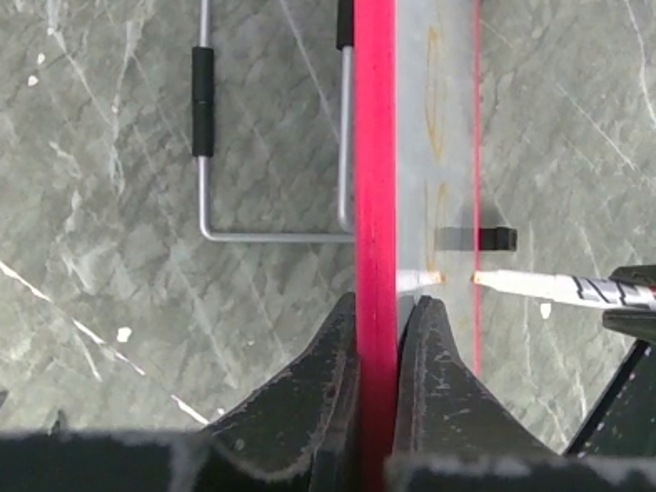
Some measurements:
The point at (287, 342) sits 38 cm from the camera.
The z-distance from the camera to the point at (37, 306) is 34 cm.
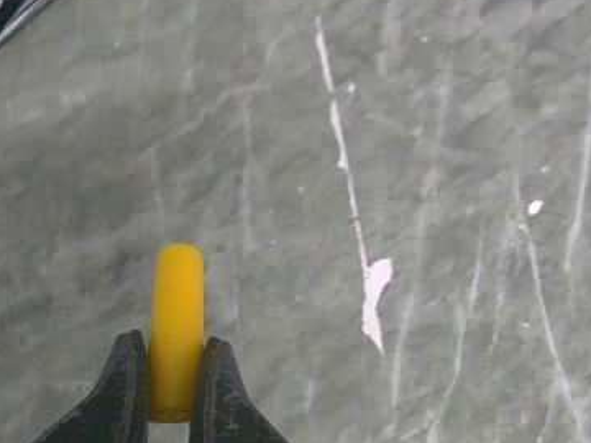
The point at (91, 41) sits 20 cm from the camera.
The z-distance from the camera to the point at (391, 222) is 25 cm.
